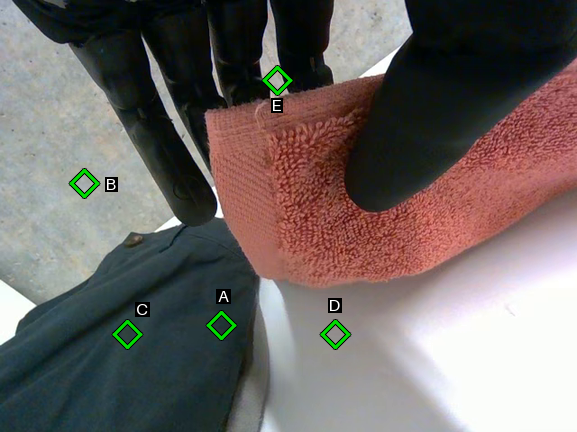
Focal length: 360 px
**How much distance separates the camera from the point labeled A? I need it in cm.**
about 24.0 centimetres

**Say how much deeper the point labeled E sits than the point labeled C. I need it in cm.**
about 40.1 centimetres

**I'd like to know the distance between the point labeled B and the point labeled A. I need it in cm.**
about 43.9 centimetres

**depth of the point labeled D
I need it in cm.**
about 23.7 centimetres

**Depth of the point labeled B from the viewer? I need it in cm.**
about 55.5 centimetres

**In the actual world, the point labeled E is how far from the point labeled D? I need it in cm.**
about 50.6 centimetres

